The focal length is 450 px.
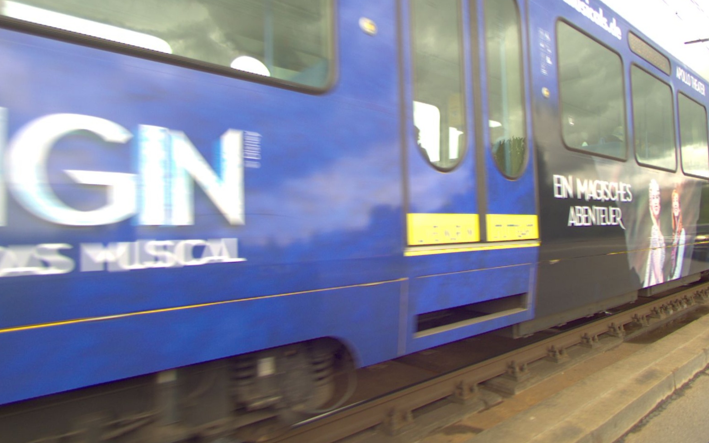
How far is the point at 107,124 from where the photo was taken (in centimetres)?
162

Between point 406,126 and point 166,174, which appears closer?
point 166,174

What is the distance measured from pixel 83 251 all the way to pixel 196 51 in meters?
0.82

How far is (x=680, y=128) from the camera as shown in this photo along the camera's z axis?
5838 millimetres

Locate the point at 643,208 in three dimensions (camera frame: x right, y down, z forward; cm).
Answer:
(314, -14, 482)

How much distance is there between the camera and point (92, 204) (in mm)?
1560

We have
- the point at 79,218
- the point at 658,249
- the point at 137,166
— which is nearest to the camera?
the point at 79,218

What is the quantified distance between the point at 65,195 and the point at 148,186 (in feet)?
0.83

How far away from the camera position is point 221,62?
185 centimetres

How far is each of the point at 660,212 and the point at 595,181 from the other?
172 centimetres

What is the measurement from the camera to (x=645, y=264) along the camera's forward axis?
4891 millimetres

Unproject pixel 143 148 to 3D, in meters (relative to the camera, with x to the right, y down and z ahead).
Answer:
(-0.78, -0.26, 1.69)

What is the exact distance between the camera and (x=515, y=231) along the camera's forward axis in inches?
125

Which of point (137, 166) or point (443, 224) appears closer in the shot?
point (137, 166)

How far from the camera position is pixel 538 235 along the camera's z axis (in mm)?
3321

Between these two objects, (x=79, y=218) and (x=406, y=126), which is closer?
(x=79, y=218)

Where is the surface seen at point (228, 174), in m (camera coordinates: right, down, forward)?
(-0.51, -0.18, 1.84)

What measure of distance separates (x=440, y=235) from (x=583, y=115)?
735 centimetres

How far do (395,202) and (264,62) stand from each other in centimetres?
101

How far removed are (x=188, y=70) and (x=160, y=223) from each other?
59cm

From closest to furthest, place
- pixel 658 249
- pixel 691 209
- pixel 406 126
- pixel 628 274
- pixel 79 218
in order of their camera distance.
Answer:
pixel 79 218, pixel 406 126, pixel 628 274, pixel 658 249, pixel 691 209

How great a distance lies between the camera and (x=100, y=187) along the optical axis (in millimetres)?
1602

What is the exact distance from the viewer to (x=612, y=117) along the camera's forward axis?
30.0 ft
